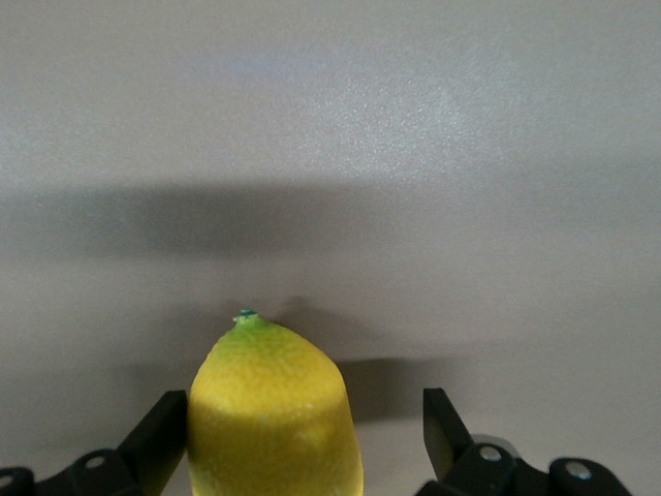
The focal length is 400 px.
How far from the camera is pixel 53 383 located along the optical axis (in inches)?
6.68

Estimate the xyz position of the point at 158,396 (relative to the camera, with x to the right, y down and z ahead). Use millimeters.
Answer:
(-75, 63, 172)

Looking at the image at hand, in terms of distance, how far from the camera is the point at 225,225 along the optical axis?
0.158 meters

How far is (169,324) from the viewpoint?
0.166m

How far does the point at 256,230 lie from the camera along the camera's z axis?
15.9cm

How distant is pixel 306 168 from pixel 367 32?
5.4 cm

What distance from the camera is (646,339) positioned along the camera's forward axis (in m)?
0.171

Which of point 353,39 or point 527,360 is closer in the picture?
point 353,39

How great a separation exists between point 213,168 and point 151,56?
46 mm

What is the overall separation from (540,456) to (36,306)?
22.9cm

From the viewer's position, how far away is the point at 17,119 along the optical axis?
0.149 m

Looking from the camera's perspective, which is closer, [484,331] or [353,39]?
[353,39]

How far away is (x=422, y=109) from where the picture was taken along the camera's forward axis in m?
0.152

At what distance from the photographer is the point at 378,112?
15.1 cm

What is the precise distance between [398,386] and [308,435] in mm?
62

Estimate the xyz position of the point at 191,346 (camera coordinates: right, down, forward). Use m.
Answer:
(-0.059, 0.041, 0.168)

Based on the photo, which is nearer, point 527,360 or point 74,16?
point 74,16

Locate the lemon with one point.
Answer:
(274, 414)
